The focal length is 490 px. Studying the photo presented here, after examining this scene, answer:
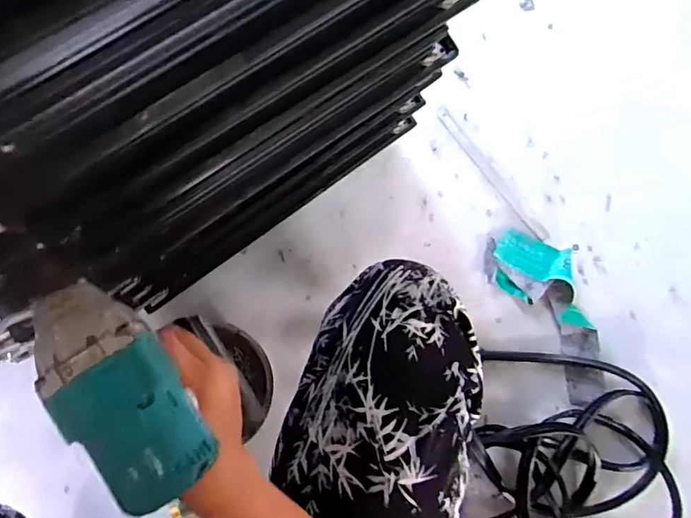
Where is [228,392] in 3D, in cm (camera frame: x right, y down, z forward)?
(-7.7, 8.7, 31.6)

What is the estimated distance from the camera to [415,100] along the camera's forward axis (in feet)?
2.27

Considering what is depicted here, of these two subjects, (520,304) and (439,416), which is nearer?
(439,416)

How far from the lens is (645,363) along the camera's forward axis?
0.83 metres

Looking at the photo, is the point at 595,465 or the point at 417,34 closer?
the point at 417,34

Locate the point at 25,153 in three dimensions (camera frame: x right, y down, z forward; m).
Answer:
(-0.149, -0.049, 0.220)

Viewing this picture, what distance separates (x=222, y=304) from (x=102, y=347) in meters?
0.52

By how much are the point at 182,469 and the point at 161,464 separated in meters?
0.01

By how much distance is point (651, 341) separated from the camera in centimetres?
83.3

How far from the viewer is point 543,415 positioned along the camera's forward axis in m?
0.80

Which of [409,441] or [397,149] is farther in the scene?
[397,149]

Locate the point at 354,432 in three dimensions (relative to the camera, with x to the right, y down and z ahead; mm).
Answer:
(8, 161, 459)

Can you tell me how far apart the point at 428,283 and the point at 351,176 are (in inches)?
13.16

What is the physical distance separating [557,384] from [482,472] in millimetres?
188

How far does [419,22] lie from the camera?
0.42 meters

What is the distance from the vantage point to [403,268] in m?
0.53

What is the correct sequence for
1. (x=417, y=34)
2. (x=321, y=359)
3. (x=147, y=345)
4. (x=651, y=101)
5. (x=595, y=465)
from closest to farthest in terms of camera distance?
(x=147, y=345) < (x=417, y=34) < (x=321, y=359) < (x=595, y=465) < (x=651, y=101)

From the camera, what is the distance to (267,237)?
30.47 inches

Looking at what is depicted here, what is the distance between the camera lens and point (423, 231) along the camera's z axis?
32.35 inches

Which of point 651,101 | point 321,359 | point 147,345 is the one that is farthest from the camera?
point 651,101

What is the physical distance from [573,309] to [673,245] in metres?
0.25

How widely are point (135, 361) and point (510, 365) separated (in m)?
0.70

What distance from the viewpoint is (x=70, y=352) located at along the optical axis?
233mm
